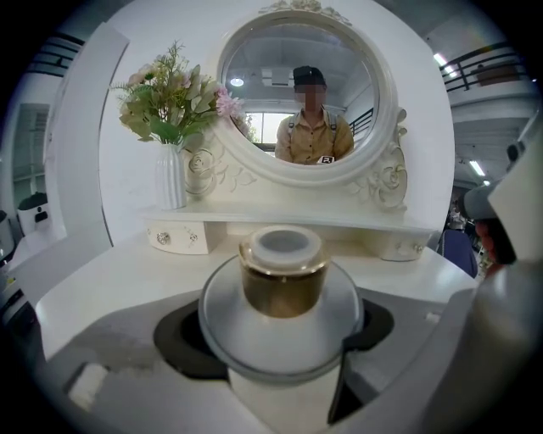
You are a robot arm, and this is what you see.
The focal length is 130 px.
Input: The point at <280, 99> further away than the point at <369, 262>? Reply YES or NO.
Output: YES
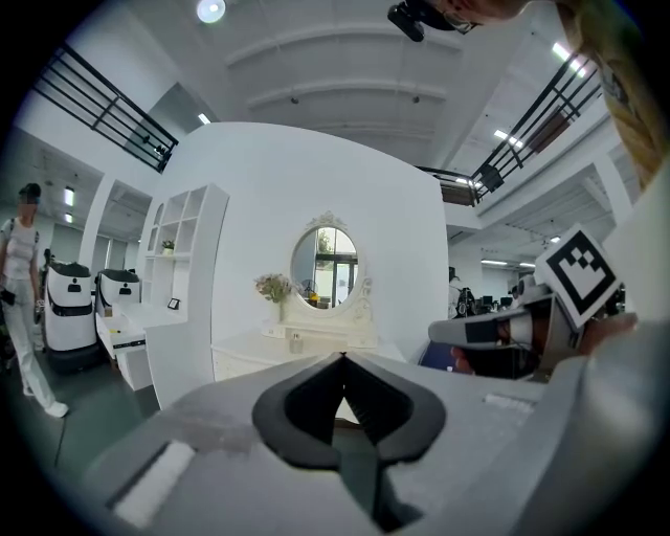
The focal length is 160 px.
Input: The point at <302, 183> further away than the jar located at <295, 342>? Reply YES or NO.
Output: YES
